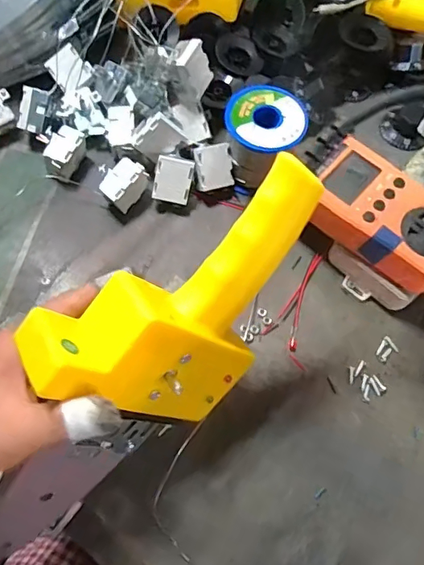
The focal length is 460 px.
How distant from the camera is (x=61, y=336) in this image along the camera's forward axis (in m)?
0.212

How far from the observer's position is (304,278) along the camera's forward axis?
397 mm

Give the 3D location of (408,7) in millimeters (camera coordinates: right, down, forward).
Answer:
(187, -263, 475)

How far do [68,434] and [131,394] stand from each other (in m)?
0.038

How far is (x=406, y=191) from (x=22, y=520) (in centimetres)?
35.8

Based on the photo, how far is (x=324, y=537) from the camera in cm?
32.0

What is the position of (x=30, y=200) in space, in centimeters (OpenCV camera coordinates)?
(-15.8, -6.9, 39.5)

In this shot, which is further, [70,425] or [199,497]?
[199,497]

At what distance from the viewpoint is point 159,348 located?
0.749 ft

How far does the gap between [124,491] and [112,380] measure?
0.136m

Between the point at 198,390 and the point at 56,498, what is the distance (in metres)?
0.126

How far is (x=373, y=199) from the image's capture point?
1.172ft

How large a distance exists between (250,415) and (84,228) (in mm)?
212

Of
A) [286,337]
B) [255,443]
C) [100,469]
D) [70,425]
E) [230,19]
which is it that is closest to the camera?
[70,425]

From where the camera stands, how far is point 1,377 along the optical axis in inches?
8.73

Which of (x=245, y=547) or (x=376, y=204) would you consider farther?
(x=376, y=204)

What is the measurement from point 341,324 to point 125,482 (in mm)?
208

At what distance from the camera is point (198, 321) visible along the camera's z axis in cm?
24.6

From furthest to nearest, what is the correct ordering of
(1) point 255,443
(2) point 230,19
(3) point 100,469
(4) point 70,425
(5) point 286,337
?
(2) point 230,19 → (5) point 286,337 → (1) point 255,443 → (3) point 100,469 → (4) point 70,425

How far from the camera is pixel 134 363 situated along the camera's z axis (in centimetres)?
22.5

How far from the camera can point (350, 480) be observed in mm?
337

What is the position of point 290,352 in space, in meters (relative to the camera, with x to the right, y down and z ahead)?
(0.061, 0.057, 0.372)

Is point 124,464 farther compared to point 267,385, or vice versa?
point 267,385
